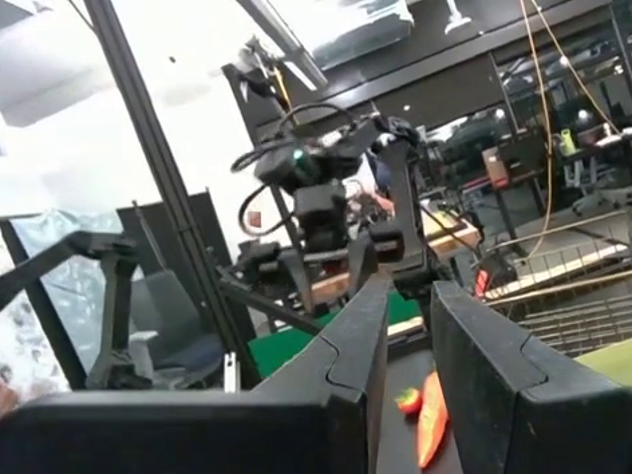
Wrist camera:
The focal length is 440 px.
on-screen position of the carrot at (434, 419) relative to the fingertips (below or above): Below.
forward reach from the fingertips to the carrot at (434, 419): 29 centimeters.
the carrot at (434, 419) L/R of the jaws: Right.
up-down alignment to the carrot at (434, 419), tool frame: Down by 32 centimeters.
